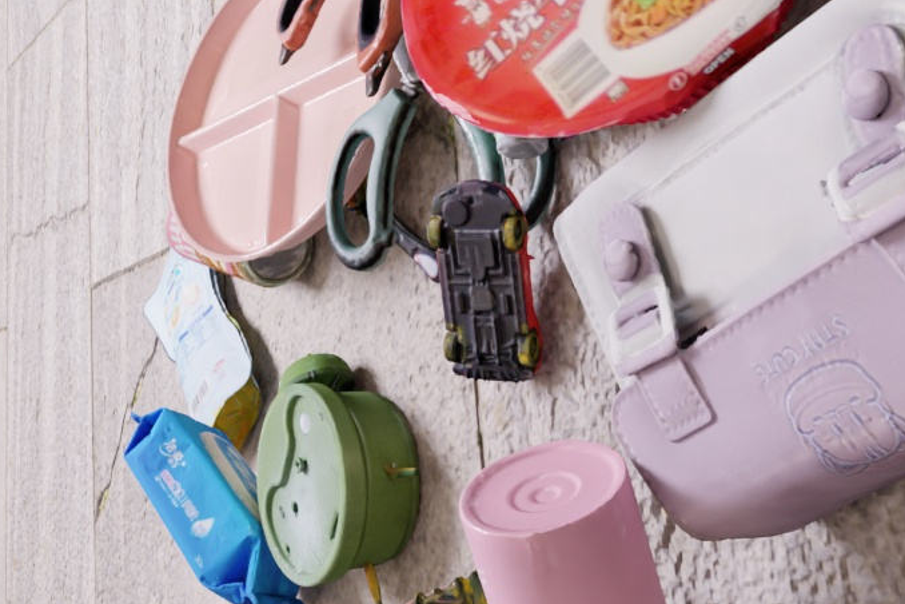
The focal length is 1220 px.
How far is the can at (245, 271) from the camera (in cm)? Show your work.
Opposite edges: (166, 233), (311, 261)
True size parallel to the image plane ~ 10.7 cm
Size in the image = sqrt((311 - 166)**2 + (261 - 233)**2) = 148 px
Distance from the camera = focal length * true size / size in the image = 1220 * 10.7 / 148 = 88.2 cm
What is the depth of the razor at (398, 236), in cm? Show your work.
Opposite edges: (347, 198), (438, 277)
True size parallel to the image plane ~ 7.2 cm
Size in the image = sqrt((438 - 347)**2 + (277 - 198)**2) = 121 px
Distance from the camera = focal length * true size / size in the image = 1220 * 7.2 / 121 = 72.6 cm
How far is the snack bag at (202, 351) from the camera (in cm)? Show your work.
Opposite edges: (166, 257), (246, 442)
True size parallel to the image plane ~ 15.7 cm
Size in the image = sqrt((246 - 166)**2 + (442 - 257)**2) = 202 px
Distance from the camera = focal length * true size / size in the image = 1220 * 15.7 / 202 = 94.8 cm
